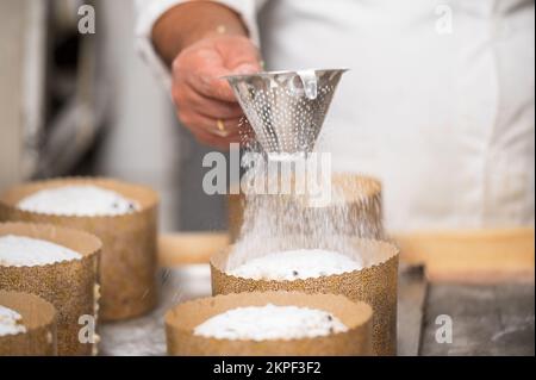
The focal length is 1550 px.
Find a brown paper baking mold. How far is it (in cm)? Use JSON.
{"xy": [276, 347], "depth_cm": 103.0}
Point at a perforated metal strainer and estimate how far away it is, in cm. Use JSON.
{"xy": [286, 106], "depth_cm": 122.8}
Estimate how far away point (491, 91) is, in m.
1.761
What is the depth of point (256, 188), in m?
1.481
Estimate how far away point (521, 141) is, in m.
1.772
